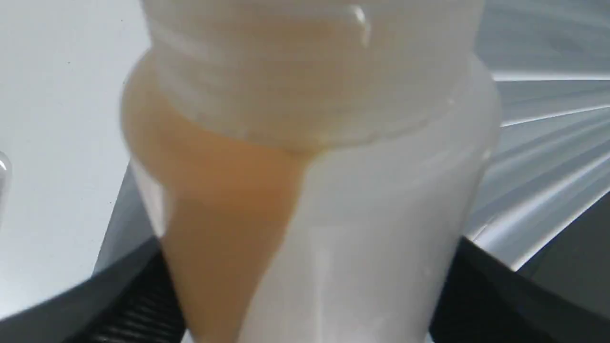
**What is the distance between the camera and the spot at pixel (161, 294)?**
3.7 inches.

**What is the distance between the camera and the spot at pixel (500, 313)?**
3.0 inches.

**I need to know which of the spot at pixel (490, 282) and the spot at pixel (182, 312) is farther from the camera.**
The spot at pixel (182, 312).

**How far into the scene is the spot at pixel (487, 317), counting from the camera?**
3.2 inches.

**distance camera the spot at pixel (504, 274)**
3.4 inches.

**What's the depth of the spot at pixel (151, 320) in this frame?**
3.5 inches.

**Now find how far the spot at pixel (490, 282) is from the spot at pixel (151, 320).**
2.7 inches.

